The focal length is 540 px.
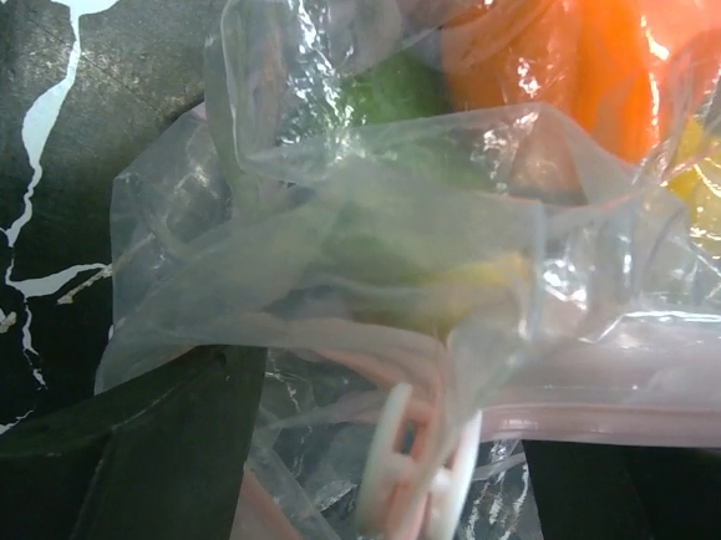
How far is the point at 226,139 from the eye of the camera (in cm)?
15.9

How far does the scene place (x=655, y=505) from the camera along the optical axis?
66 millimetres

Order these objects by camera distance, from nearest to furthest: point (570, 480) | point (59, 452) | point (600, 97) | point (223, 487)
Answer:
point (59, 452) → point (570, 480) → point (223, 487) → point (600, 97)

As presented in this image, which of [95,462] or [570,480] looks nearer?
[95,462]

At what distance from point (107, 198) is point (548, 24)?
13.0 centimetres

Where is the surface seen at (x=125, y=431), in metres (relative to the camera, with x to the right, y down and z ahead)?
(-0.033, 0.023, 0.078)

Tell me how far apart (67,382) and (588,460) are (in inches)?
5.41

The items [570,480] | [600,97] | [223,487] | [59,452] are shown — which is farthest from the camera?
[600,97]

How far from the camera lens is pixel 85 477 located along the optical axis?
66 millimetres

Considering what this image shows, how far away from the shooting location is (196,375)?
10.4cm

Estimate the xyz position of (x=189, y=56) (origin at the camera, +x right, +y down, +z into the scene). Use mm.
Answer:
(-49, -61, 156)

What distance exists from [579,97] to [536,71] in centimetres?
1.4

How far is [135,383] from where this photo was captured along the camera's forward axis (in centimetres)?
10.1

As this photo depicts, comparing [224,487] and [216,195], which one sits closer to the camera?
[224,487]

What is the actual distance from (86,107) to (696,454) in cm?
15.4

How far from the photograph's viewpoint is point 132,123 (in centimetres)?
15.2

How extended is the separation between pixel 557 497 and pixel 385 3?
0.144 m

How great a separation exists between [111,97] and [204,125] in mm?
25

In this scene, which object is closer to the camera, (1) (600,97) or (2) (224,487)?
(2) (224,487)

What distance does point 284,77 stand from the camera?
0.539ft

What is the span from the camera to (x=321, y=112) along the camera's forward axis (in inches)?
6.50

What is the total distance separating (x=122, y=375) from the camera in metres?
0.150

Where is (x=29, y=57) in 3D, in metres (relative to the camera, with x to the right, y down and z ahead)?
(-0.082, -0.053, 0.137)
